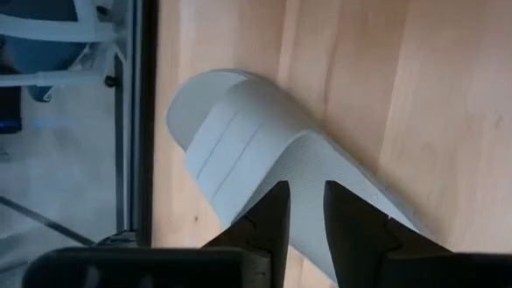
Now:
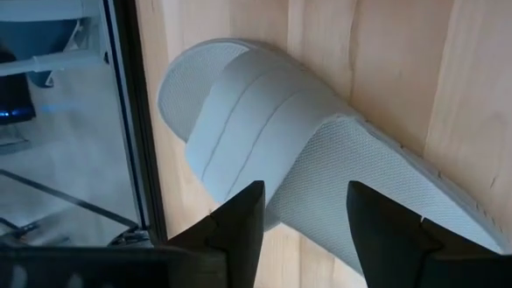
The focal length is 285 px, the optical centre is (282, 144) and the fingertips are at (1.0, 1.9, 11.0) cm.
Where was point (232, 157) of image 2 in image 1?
[224, 161]
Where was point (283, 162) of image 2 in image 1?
[261, 169]
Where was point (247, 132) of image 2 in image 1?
[237, 143]
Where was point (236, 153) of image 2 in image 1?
[227, 158]
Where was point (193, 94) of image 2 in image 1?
[197, 110]
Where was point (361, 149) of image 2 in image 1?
[327, 163]
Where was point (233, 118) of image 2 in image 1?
[228, 131]
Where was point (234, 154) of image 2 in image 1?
[225, 159]
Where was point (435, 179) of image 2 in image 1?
[384, 191]
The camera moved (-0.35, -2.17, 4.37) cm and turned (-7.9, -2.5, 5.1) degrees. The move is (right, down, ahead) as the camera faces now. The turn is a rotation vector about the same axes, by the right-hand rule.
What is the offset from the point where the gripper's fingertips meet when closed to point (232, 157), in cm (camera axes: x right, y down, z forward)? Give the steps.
In image 1: (224, 161)
Lens distortion: small
With the camera's turn undone = (224, 161) rotated by (7.9, 2.5, -5.1) degrees = (237, 126)
Parallax in y = 126 - 157 = -31 px
Pixels from centre = 126 - 144 = -18 px
Depth = (focal length * move down - pixels from centre * move ahead) / parallax = (285 * (-2.17) - (-18) * 4.37) / (-31) = (-618.45 - (-78.66)) / (-31) = -539.79 / (-31) = 17.4 cm
Right of the camera = (x - centre x) * depth / focal length = (232 - 282) * 17.4 / 285 = -3.1 cm
Down from the camera = (y - centre y) * depth / focal length = (157 - 144) * 17.4 / 285 = 0.8 cm
From the fingertips = (right, down, depth) - fingertips = (-3.1, 0.8, 17.4) - (1.0, 1.9, 11.0) = (-4.1, -1.1, 6.4) cm
Between the fingers? no
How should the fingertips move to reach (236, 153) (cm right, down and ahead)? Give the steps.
In image 1: (227, 158)
Lens distortion: small
With the camera's turn undone = (227, 158) rotated by (7.9, 2.5, -5.1) degrees = (239, 123)
Parallax in y = 123 - 153 = -30 px
Pixels from centre = 123 - 144 = -21 px
Depth = (focal length * move down - pixels from centre * move ahead) / parallax = (285 * (-2.17) - (-21) * 4.37) / (-30) = (-618.45 - (-91.77)) / (-30) = -526.68 / (-30) = 17.6 cm
Right of the camera = (x - centre x) * depth / focal length = (236 - 282) * 17.6 / 285 = -2.8 cm
Down from the camera = (y - centre y) * depth / focal length = (153 - 144) * 17.6 / 285 = 0.6 cm
From the fingertips = (right, down, depth) - fingertips = (-2.8, 0.6, 17.6) - (1.0, 1.9, 11.0) = (-3.8, -1.3, 6.6) cm
Between the fingers? no
